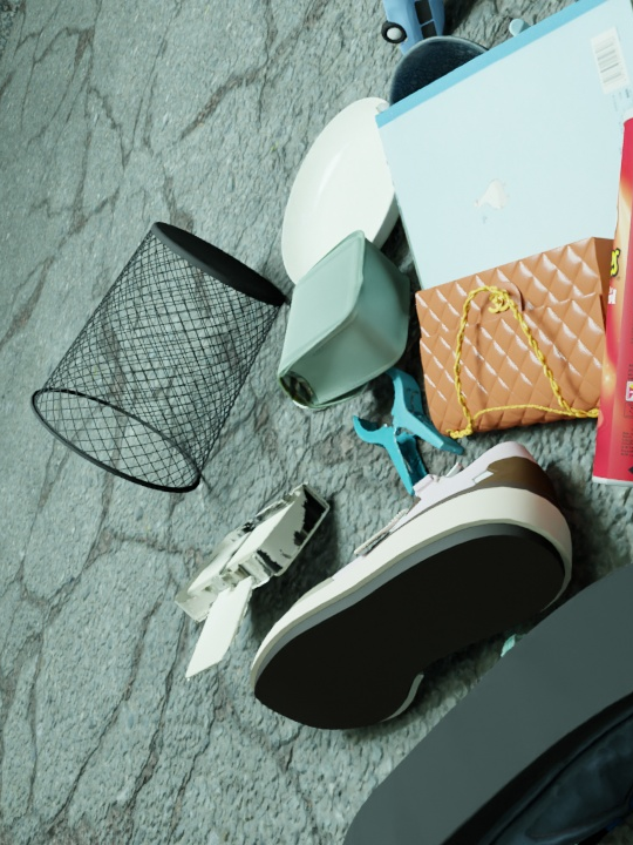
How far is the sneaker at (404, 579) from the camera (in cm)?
75.4
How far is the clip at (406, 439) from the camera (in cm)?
83.7
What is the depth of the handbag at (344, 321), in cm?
88.3
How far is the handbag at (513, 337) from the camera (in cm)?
72.5
